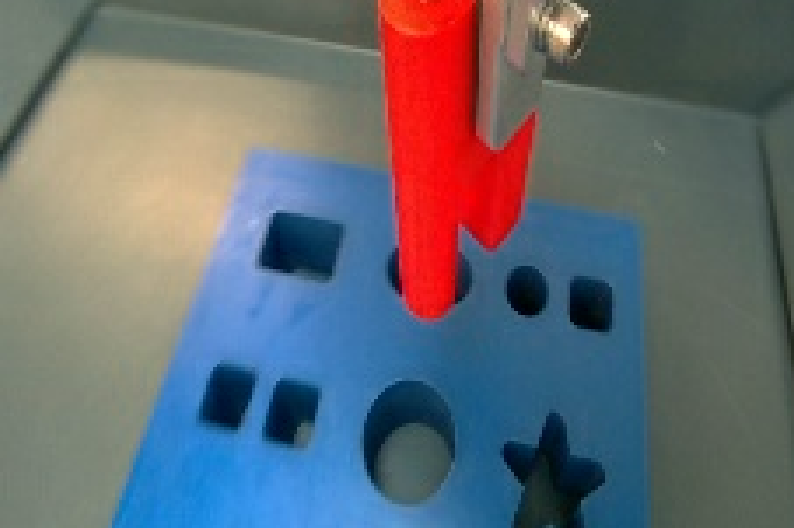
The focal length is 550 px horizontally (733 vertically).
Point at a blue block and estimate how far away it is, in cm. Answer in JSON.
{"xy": [253, 498], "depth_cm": 24.0}
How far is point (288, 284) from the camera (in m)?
0.286
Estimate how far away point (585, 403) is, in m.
0.258
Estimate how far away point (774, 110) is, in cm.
39.1
